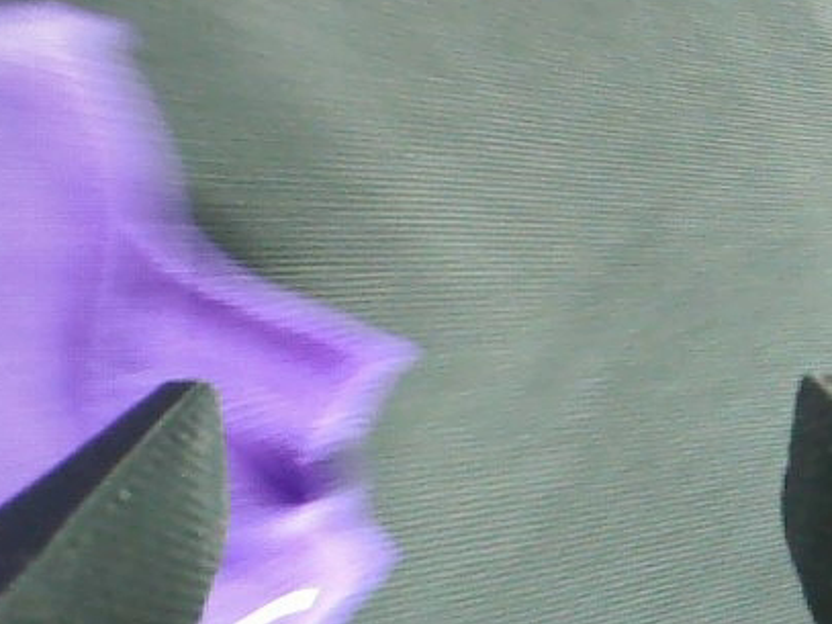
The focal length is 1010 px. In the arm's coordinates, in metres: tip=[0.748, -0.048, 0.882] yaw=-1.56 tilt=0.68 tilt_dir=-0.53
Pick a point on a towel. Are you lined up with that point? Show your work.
Towel: pixel (19, 275)
Spot straight below the gripper: (266, 423)
Error right in the picture ≈ -0.058 m
Error up in the picture ≈ 0.034 m
Picture right, in the arm's axes = (cos(yaw), sin(yaw)) = (cos(-1.56), sin(-1.56)) = (0.011, -1.000)
Picture up, in the arm's axes = (-sin(yaw), cos(yaw)) = (1.000, 0.011)
Move = error right × picture right + error up × picture up = -0.058 × (0.011, -1.000) + 0.034 × (1.000, 0.011) = (0.033, 0.058) m
Goal = tip + move = (0.748, -0.048) + (0.033, 0.058) = (0.781, 0.010) m
Length of the move = √(0.033² + 0.058²) = 0.067 m
Lined up (within 0.02 m)? 0.067 ≥ 0.02, so no
